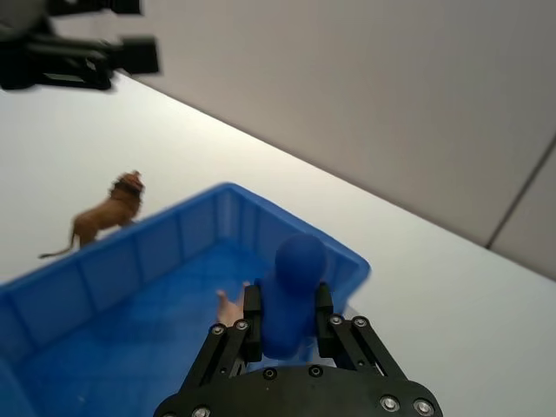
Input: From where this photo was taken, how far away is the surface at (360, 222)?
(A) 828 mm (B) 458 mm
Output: B
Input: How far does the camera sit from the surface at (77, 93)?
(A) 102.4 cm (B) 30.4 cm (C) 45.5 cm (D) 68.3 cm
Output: D
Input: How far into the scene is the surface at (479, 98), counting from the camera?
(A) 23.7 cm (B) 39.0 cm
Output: B
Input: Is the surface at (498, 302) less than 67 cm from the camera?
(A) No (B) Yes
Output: B
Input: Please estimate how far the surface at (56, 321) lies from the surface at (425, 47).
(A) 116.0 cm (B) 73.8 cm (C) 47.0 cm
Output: C
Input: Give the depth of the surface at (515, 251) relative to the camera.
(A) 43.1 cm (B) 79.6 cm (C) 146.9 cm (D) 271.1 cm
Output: A
